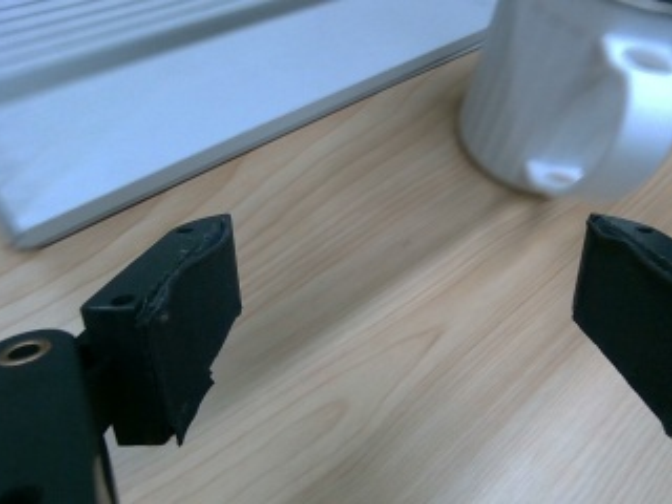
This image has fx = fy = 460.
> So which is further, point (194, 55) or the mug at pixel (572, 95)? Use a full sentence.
Of point (194, 55) and the mug at pixel (572, 95), the one with the larger depth is point (194, 55).
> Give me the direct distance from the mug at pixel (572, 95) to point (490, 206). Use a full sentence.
The real-world distance between the mug at pixel (572, 95) and point (490, 206) is approximately 6.6 cm.
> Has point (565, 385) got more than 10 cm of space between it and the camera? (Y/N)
Y
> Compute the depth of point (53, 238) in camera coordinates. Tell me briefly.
The depth of point (53, 238) is 19.2 cm.
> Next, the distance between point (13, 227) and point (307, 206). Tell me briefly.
Straight-line distance, point (13, 227) to point (307, 206): 11.2 cm.
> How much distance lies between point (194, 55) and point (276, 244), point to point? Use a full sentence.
A straight line from point (194, 55) to point (276, 244) would be 11.6 cm long.
